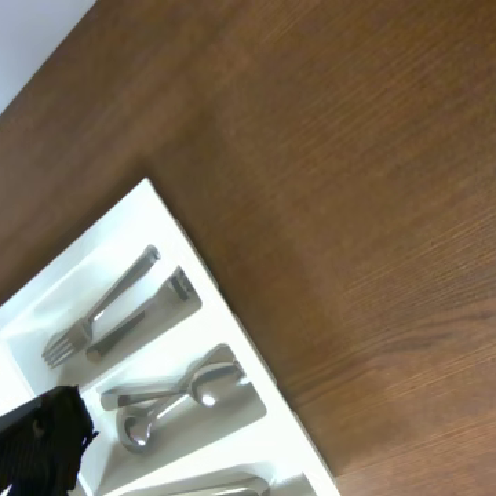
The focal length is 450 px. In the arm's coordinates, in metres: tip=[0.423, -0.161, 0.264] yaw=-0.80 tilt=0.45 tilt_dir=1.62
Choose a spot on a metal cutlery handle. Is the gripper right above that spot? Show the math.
Metal cutlery handle: pixel (150, 256)
Where the gripper would land: (416, 248)
Gap right in the picture: about -0.246 m
Gap up in the picture: about -0.021 m
Picture right, in the arm's axes = (cos(yaw), sin(yaw)) = (cos(-0.80), sin(-0.80)) = (0.697, -0.717)
Picture up, in the arm's axes = (-sin(yaw), cos(yaw)) = (0.717, 0.697)
Move = gap right * picture right + gap up * picture up = -0.246 * (0.697, -0.717) + (-0.021) * (0.717, 0.697) = (-0.187, 0.162) m
New position = tip + move = (0.423, -0.161) + (-0.187, 0.162) = (0.236, 0.001) m
Distance to move = sqrt((-0.187)^2 + 0.162^2) = 0.247 m
Lined up (within 0.02 m)? 0.247 >= 0.02, so no
